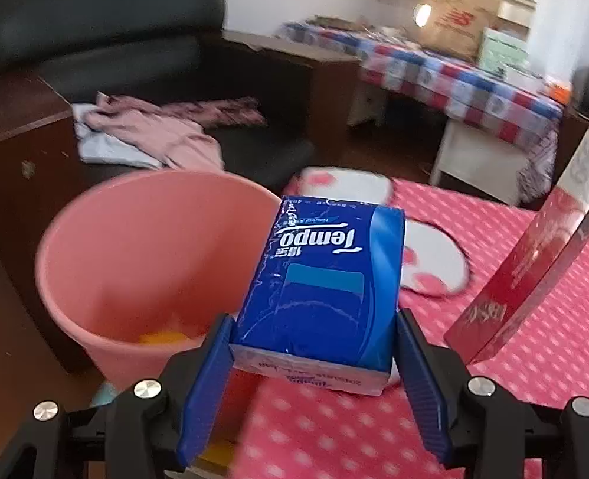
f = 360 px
What distance is there between the surface at (117, 273) and the surface at (447, 72)?
Around 51.2 inches.
The surface at (529, 332) vs the blue tissue pack at (325, 282), which is nearer the lens?
The blue tissue pack at (325, 282).
Estimate, in the real 3D scene, the distance from the surface at (501, 121) to the blue tissue pack at (325, 282).
Around 51.8 inches.
Can you tell how far the surface at (462, 249) is from the camera?
Around 14.1 inches.
Depth of the surface at (390, 51) from the viewer?
Around 50.5 inches.
Does the surface at (117, 273) sit beyond the 9.4 inches mark from the camera?
Yes.
